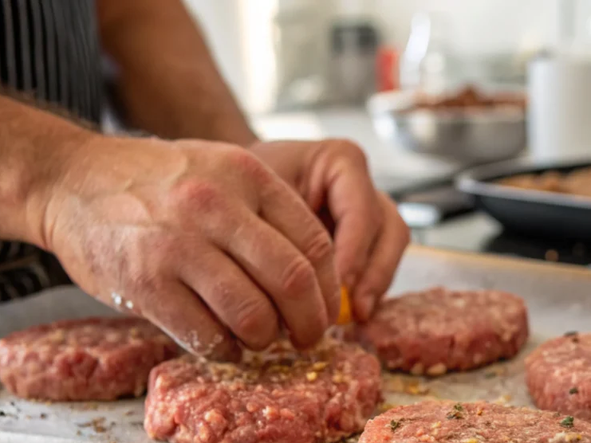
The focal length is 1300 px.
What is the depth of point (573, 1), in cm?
231.0
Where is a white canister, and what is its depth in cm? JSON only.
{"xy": [580, 105], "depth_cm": 155.2}
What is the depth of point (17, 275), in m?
1.061
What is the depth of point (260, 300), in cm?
82.2
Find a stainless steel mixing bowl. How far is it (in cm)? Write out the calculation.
Location: (448, 129)
Edges: (371, 115), (525, 142)
Span in pixels = √((525 − 371)² + (142 − 115)²) = 156 px
Real span ≈ 19.8 cm
Distance from the camera = focal length × real span / span in pixels = 1300 × 19.8 / 156 = 165.0 cm
